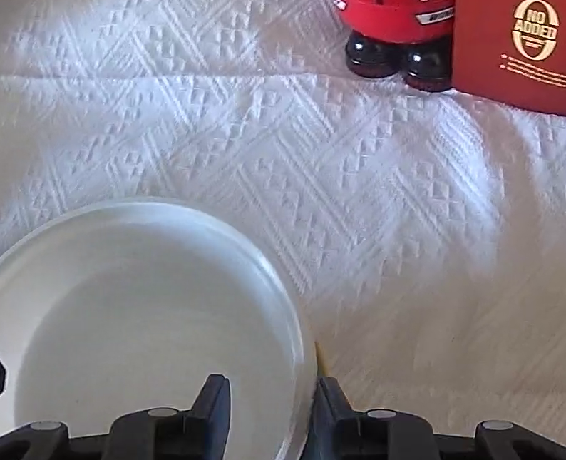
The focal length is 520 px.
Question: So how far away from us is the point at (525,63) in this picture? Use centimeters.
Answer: It's roughly 30.0cm from the lens.

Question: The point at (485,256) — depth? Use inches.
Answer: Roughly 11.4in from the viewpoint.

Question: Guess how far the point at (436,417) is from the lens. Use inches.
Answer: Approximately 9.9in.

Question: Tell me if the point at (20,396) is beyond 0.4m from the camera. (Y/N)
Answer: N

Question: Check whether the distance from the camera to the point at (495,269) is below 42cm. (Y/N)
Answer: Y

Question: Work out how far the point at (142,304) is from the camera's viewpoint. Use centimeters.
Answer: Roughly 18.4cm.

